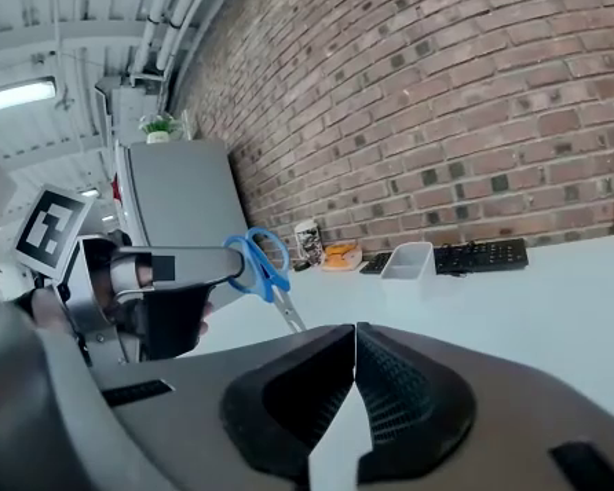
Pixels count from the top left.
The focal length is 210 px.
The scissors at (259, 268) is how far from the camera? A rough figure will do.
21 cm

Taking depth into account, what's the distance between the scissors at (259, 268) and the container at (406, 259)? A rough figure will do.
37 cm

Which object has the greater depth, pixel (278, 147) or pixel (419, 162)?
pixel (278, 147)

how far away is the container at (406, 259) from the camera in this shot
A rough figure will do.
45 cm

